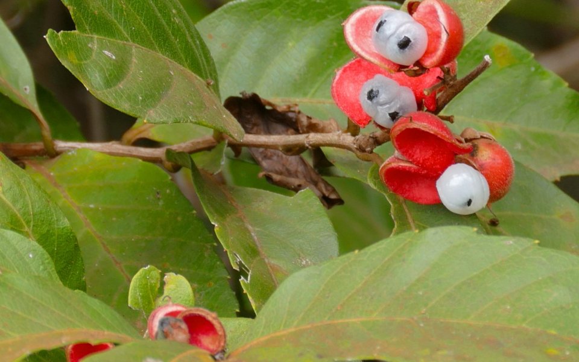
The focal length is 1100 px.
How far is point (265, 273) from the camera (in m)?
0.19
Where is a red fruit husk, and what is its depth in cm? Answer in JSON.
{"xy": [366, 72], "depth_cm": 19.6}
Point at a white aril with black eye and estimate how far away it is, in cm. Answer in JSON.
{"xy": [386, 100], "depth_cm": 18.4}
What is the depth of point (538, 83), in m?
0.24
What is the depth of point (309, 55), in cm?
24.3
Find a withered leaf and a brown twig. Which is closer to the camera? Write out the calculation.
Withered leaf: pixel (280, 160), depth ≈ 22.5 cm
Brown twig: pixel (461, 84), depth ≈ 17.9 cm
Compare the depths: 17.9 < 22.5
Answer: brown twig
